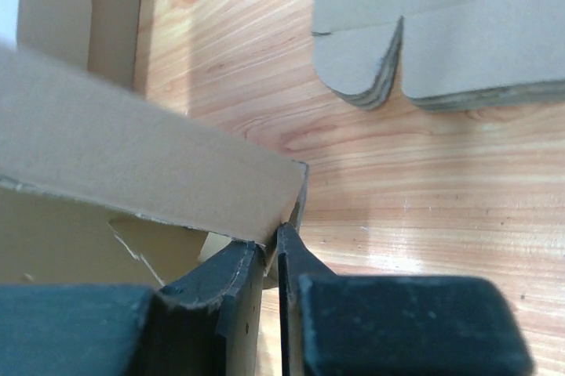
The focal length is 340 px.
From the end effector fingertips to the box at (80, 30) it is 0.34 m.
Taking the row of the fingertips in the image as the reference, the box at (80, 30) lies above it.
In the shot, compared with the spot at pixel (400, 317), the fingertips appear higher.
